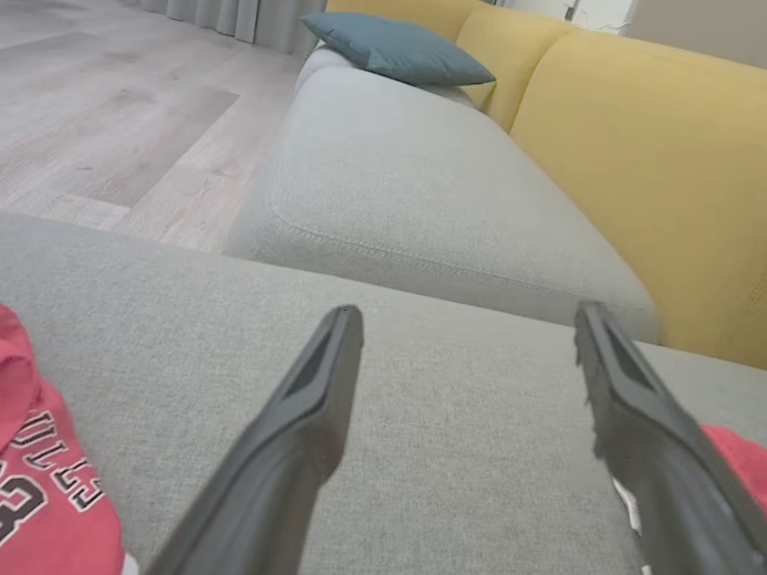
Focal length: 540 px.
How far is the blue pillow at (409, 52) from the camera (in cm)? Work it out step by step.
Physical span ≈ 64.6 cm
Endpoints: (302, 20), (494, 78)
Span in the image = √((494 − 302)² + (78 − 20)²) = 201 px
Distance from the camera = focal length × physical span / span in the image = 540 × 64.6 / 201 = 173.6 cm
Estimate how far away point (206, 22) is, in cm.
323.0
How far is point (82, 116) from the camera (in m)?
1.47
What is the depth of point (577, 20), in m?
2.17
